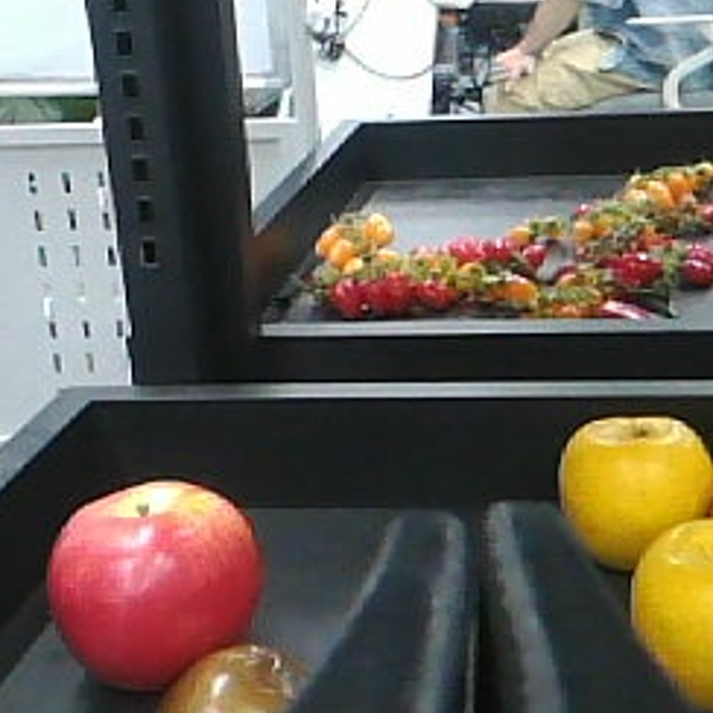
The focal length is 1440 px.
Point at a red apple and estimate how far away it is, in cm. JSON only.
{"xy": [159, 571], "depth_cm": 63.4}
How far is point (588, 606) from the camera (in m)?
0.099
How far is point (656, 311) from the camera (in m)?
1.154
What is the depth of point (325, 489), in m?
0.849
